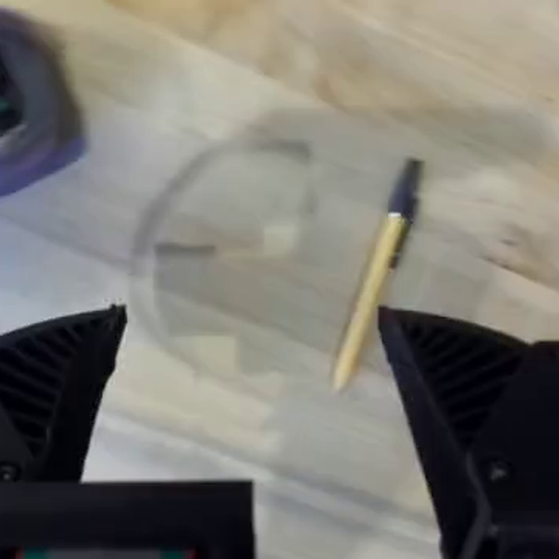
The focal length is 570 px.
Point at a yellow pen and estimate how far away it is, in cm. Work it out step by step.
Location: (374, 277)
Edge pixels: (339, 389), (418, 160)
Apparent span = sqrt((418 - 339)^2 + (389 - 160)^2) = 242 px
Actual span ≈ 14.8 cm
Depth = focal length * actual span / apparent span = 570 * 14.8 / 242 = 34.9 cm
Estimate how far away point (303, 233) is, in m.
0.34
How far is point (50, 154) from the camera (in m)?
0.33
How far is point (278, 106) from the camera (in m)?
0.33
